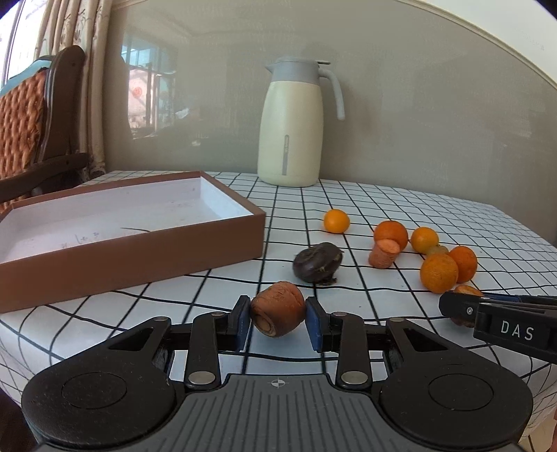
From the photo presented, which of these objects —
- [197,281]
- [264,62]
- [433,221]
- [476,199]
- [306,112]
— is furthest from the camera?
[476,199]

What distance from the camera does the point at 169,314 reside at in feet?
0.569

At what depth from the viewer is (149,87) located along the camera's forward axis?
553 mm

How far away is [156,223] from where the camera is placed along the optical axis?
308 mm

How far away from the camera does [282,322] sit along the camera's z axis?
134mm

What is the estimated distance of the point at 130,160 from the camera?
638 mm

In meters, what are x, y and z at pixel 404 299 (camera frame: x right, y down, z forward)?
(0.111, 0.052, 0.207)

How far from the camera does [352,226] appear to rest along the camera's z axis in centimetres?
35.5

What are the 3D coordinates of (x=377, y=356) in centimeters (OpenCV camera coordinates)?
(6.4, 7.4, 14.7)

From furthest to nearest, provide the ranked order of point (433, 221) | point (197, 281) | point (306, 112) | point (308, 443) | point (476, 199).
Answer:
point (476, 199) > point (306, 112) > point (433, 221) > point (197, 281) > point (308, 443)

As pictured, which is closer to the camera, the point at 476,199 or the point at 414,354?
the point at 414,354

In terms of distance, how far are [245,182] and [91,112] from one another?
20.50 inches

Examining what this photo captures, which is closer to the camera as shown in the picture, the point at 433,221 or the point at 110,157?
the point at 433,221

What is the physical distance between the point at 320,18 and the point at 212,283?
0.657 metres

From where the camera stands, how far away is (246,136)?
0.606 meters

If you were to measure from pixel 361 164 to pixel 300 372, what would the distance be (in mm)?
582

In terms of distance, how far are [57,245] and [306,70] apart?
19.87 inches

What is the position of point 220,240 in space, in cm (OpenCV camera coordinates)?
(-5.1, 0.0, 22.5)

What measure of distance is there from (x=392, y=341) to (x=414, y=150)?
25.84 inches

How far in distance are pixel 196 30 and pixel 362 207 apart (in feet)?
1.998

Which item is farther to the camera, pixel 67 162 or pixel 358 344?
pixel 67 162

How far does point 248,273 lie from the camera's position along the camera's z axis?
0.233m

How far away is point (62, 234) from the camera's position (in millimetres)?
255
